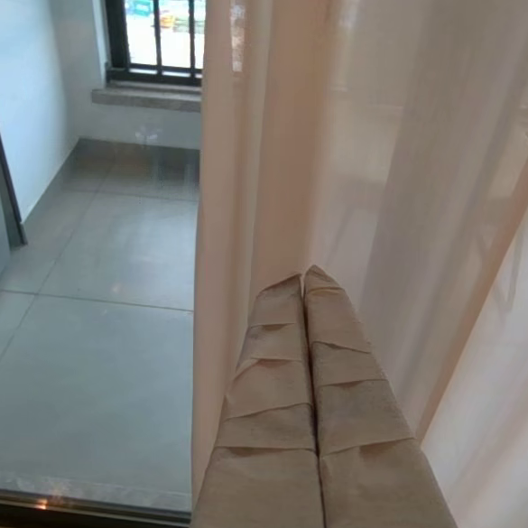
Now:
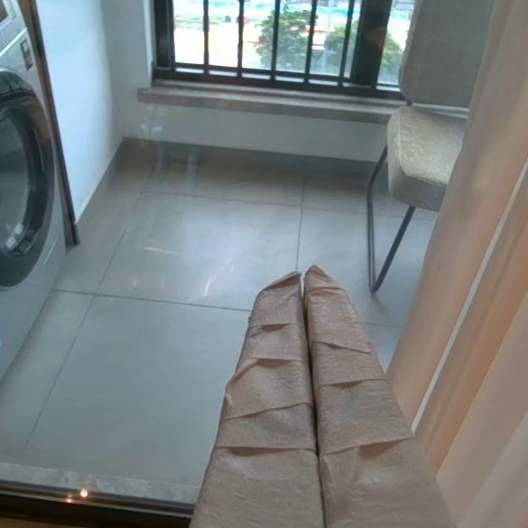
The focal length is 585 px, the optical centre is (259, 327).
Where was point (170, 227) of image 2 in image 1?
[118, 228]
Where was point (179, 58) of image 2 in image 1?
[133, 59]
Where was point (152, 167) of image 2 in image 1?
[108, 168]
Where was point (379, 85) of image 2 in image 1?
[331, 86]
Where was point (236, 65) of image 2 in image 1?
[189, 66]
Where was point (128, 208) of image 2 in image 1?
[79, 208]
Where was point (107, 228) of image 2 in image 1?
[58, 229]
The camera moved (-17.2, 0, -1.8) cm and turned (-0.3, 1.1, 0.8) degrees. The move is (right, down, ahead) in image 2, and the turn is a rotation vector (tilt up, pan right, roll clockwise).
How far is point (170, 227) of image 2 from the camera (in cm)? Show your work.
Match in image 1: (118, 228)
Lens distortion: small
Without the rotation = (118, 228) rotated by (0.3, -1.1, -0.8) degrees = (105, 226)
Shift in x = 105 - 170 = -65 px
Pixels from centre = 105 - 259 = -154 px
Depth = (focal length · move right - pixels from centre · move ahead) / shift = (585 · (-17.2) - (-154) · (-1.8)) / (-65) = (-10062 - 277.2) / (-65) = -10339.2 / (-65) = 159.1 cm
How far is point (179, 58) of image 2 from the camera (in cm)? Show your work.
Match in image 1: (133, 59)
Lens distortion: too large to triangulate
Depth by eye ≈ 165.9 cm
